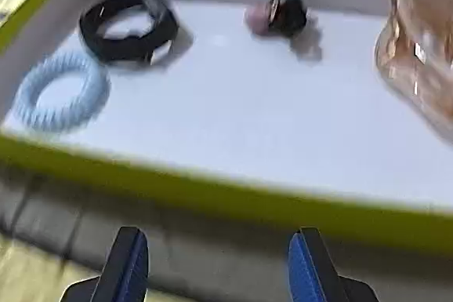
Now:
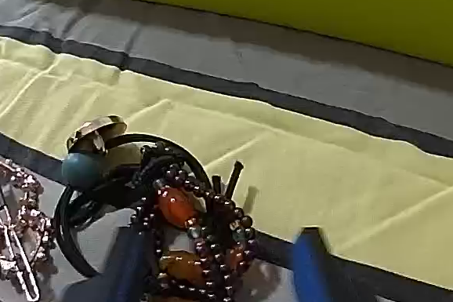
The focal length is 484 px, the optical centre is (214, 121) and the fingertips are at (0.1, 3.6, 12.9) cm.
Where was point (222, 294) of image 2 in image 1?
out of view
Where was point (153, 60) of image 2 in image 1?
[93, 251]
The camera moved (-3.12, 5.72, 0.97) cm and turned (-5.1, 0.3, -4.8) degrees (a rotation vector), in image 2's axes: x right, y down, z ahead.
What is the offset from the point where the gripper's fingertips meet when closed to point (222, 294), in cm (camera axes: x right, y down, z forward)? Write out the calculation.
Match in image 1: out of view, so can't triangulate
Estimated depth ≈ 11.6 cm
Right of the camera ≈ 0.2 cm
Down from the camera ≈ 4.3 cm
From the fingertips = (right, down, depth) - fingertips = (0.2, 4.3, 11.6) - (0.1, 3.6, 12.9) = (0.1, 0.7, -1.3) cm
Between the fingers? yes
